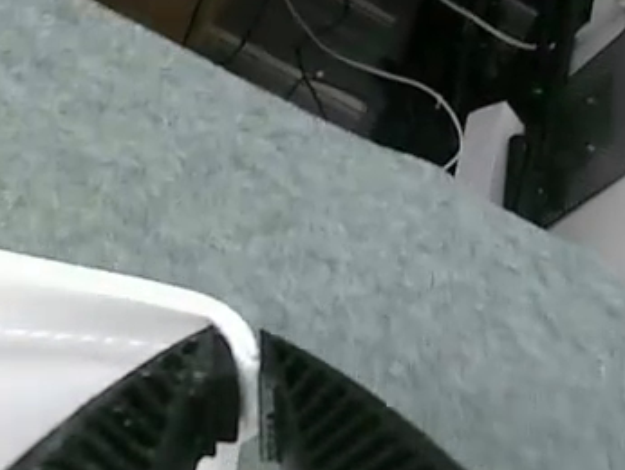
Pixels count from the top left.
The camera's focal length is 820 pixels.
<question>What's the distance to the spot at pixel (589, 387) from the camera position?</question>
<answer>36.2 centimetres</answer>
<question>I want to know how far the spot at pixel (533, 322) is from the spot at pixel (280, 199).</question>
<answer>12.5 centimetres</answer>
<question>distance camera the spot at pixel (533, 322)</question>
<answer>36.7 centimetres</answer>
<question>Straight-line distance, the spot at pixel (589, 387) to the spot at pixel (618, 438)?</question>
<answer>2.3 centimetres</answer>
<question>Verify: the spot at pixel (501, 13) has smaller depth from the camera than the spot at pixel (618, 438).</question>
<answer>No</answer>
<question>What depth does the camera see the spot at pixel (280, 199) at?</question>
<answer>34.9 centimetres</answer>
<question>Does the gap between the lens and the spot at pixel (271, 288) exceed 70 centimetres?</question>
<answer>No</answer>
